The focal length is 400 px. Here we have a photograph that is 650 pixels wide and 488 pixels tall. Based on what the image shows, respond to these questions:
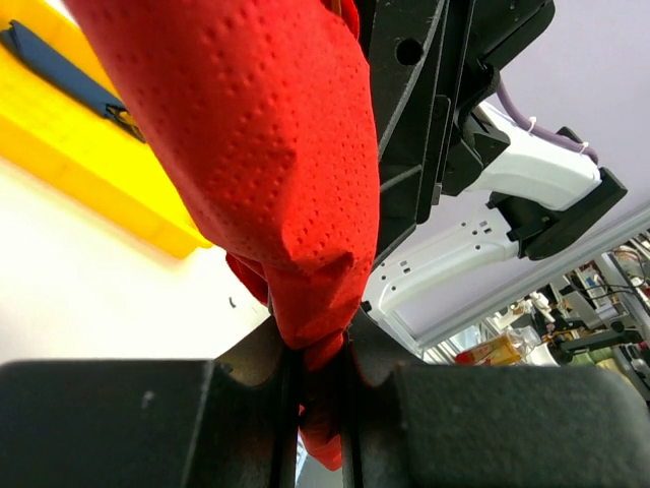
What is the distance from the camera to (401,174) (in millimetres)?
143

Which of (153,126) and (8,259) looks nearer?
(153,126)

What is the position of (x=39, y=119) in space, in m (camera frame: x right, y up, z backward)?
(-0.354, 0.156, -0.486)

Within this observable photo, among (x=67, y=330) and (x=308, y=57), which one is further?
(x=67, y=330)

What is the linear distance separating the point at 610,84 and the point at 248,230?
75.0cm

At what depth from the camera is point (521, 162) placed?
0.331m

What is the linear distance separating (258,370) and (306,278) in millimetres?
21

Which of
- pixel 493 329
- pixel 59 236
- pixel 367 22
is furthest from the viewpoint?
pixel 493 329

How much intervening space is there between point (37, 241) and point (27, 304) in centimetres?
7.3

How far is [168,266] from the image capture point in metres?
0.505

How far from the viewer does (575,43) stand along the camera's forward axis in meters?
0.595

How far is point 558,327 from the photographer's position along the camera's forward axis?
127.6cm

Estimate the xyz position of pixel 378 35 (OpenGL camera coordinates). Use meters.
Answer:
(0.016, 0.063, -0.118)

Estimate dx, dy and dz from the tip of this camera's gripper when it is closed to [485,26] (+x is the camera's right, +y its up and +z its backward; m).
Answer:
(0.084, 0.128, -0.049)

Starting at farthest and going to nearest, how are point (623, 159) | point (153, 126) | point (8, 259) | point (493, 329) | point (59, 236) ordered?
point (493, 329) > point (623, 159) > point (59, 236) > point (8, 259) > point (153, 126)

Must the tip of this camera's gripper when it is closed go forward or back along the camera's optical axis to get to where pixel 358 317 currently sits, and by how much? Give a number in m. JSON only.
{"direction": "back", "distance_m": 0.039}

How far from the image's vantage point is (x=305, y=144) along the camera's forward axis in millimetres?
67

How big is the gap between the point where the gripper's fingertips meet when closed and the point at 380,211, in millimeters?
40

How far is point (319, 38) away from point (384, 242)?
9.0cm

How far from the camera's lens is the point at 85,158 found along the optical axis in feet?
1.654

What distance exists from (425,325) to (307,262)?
2.712ft

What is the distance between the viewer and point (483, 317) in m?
0.805

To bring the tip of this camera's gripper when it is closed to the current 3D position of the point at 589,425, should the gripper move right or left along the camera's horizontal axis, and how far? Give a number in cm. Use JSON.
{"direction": "right", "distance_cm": 2.4}

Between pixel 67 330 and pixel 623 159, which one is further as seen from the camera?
pixel 623 159

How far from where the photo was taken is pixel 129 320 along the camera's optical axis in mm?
425

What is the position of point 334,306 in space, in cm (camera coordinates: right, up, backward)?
(0.2, -1.3, -8.9)
